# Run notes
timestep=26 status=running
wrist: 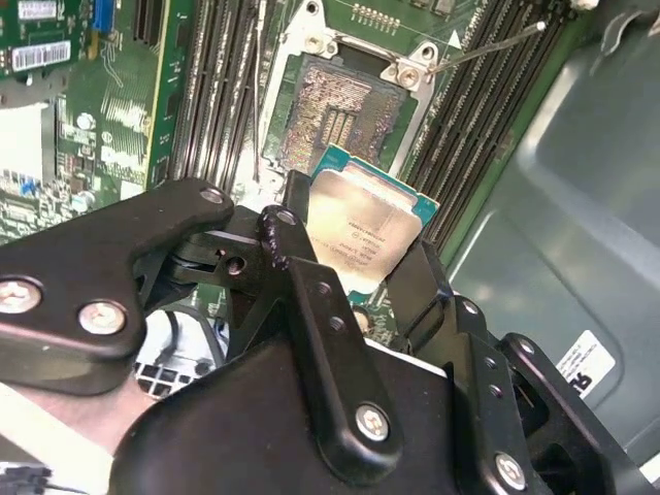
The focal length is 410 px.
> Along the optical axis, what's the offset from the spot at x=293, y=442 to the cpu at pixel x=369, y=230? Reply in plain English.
The cpu at pixel x=369, y=230 is more remote from the camera than the spot at x=293, y=442 by 3.2 inches.
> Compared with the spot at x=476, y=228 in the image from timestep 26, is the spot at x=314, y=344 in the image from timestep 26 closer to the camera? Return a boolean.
True
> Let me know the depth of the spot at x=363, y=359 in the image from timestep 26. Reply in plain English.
The camera is separated from the spot at x=363, y=359 in the image from timestep 26 by 2.9 inches.
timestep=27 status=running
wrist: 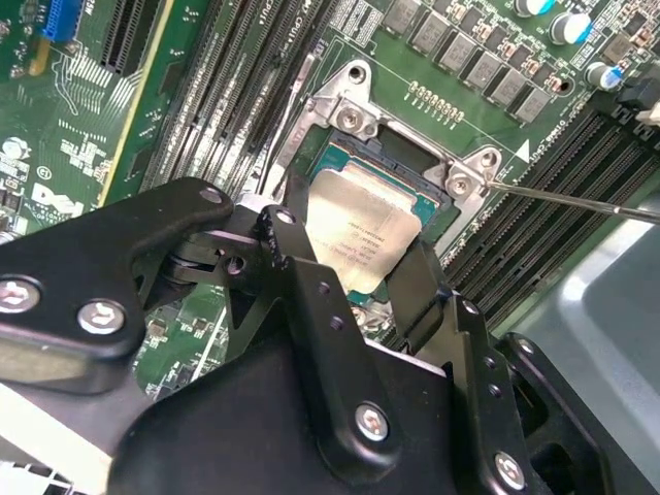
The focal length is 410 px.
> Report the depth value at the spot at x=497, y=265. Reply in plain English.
From the viewpoint of this photo, the spot at x=497, y=265 is 6.7 inches away.
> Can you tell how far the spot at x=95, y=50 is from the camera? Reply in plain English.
From the lens, the spot at x=95, y=50 is about 5.2 inches away.
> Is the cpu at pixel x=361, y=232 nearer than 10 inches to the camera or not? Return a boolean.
True
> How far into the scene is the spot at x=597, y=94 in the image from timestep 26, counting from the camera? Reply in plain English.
Measured from the camera, the spot at x=597, y=94 in the image from timestep 26 is 6.9 inches away.
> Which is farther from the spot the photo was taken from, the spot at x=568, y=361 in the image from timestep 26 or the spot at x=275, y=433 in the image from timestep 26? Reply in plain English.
Given the spot at x=568, y=361 in the image from timestep 26 and the spot at x=275, y=433 in the image from timestep 26, the farther one from the lens is the spot at x=568, y=361 in the image from timestep 26.
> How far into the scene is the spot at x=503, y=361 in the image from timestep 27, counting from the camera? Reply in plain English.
Seen from the camera, the spot at x=503, y=361 in the image from timestep 27 lies at a depth of 3.8 inches.
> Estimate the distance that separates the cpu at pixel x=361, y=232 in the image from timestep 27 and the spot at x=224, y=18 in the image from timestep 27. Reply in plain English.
The distance separating the cpu at pixel x=361, y=232 in the image from timestep 27 and the spot at x=224, y=18 in the image from timestep 27 is roughly 3.2 inches.
